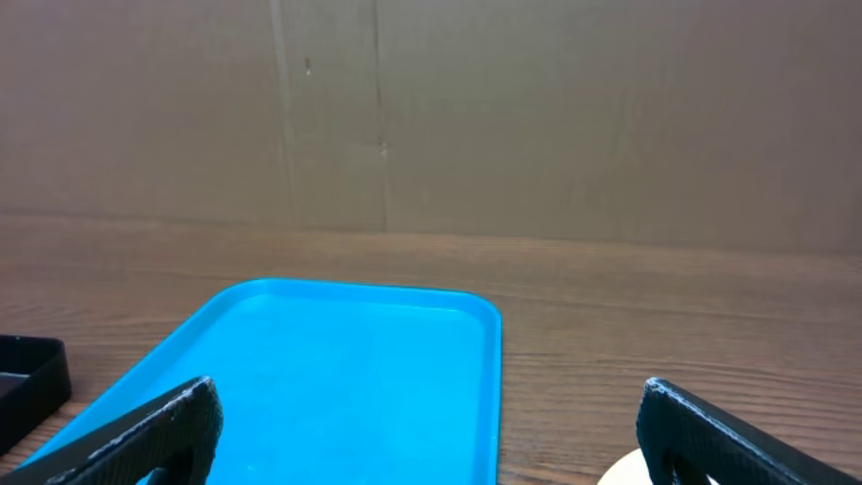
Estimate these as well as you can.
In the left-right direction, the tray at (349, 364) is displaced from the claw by 0.069 meters left.
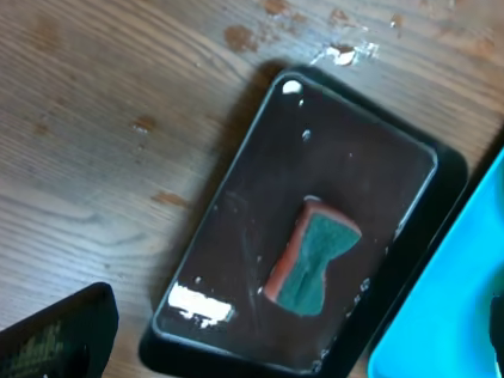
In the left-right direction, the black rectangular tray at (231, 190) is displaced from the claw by 0.060 meters left.
